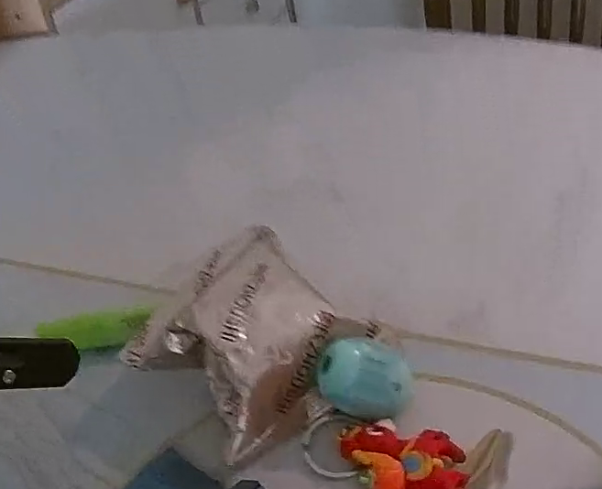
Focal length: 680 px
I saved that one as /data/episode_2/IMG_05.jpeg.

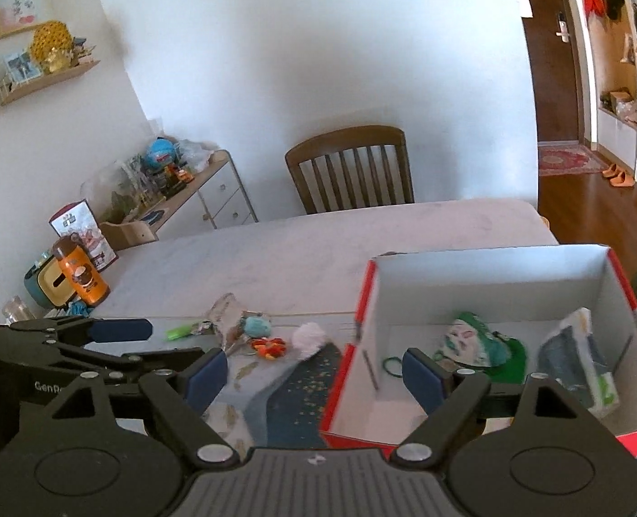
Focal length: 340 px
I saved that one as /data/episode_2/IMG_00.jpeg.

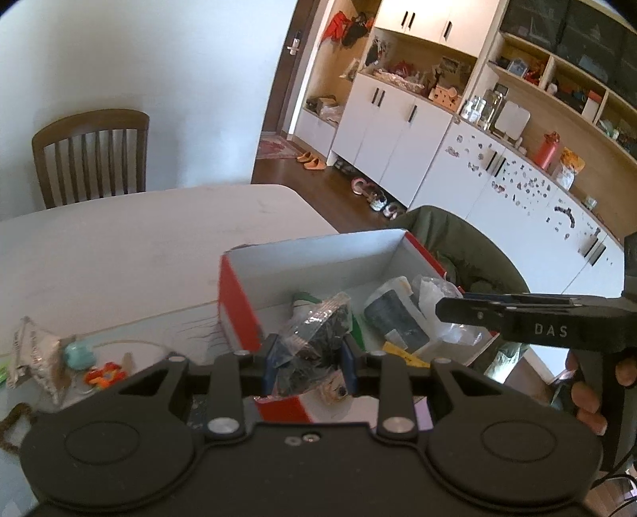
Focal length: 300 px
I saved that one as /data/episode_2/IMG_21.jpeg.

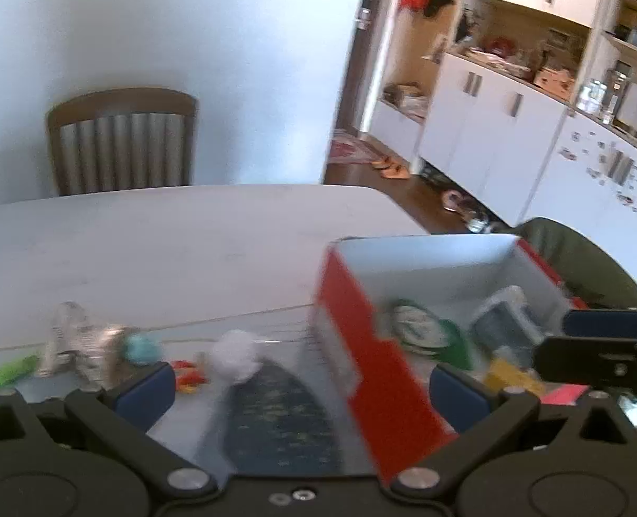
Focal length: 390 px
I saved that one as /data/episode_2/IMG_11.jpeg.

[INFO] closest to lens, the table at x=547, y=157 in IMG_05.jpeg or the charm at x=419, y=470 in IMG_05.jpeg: The charm
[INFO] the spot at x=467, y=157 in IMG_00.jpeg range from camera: 121 cm
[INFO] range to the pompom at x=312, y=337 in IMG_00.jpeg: 42 cm
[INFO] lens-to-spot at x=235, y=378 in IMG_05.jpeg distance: 26 cm
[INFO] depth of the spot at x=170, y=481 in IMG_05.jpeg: 27 cm
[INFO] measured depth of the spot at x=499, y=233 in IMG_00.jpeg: 51 cm
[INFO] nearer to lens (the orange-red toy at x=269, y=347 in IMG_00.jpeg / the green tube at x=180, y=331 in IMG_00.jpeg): The orange-red toy
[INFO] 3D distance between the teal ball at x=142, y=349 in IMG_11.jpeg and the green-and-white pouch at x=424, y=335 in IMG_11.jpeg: 28 cm
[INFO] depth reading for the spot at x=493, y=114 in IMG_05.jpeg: 43 cm
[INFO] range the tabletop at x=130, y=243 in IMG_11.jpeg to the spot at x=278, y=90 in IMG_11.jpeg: 96 cm
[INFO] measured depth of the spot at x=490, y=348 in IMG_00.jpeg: 31 cm
